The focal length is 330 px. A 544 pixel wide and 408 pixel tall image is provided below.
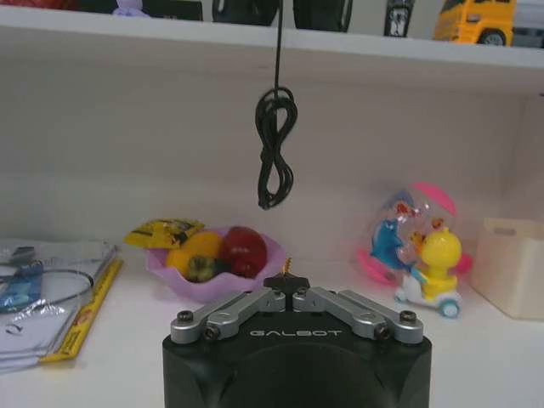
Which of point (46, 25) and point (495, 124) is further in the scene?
point (495, 124)

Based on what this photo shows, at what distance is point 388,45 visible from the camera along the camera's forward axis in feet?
1.103

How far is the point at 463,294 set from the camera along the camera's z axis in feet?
1.774

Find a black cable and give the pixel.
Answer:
[274,144]

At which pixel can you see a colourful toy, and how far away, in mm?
(425, 256), 471 mm

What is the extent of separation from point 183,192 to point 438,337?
1.504ft

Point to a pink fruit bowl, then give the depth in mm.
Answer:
(213, 259), 468 mm

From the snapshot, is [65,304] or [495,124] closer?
[65,304]

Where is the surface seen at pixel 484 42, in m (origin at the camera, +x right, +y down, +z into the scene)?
(0.262, -0.198, 0.396)

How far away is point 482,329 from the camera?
0.445 metres

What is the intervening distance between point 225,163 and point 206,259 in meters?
0.199

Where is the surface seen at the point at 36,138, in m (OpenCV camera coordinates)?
(-0.403, -0.118, 0.576)

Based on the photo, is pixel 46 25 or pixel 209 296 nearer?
pixel 46 25

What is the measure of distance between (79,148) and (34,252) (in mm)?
190

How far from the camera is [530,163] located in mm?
564

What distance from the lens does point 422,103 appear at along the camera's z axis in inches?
22.64

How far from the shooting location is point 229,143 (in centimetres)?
58.6

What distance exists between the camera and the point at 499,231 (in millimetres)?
543

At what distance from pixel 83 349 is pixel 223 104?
41.2 cm

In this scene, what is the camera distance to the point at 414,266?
19.87 inches
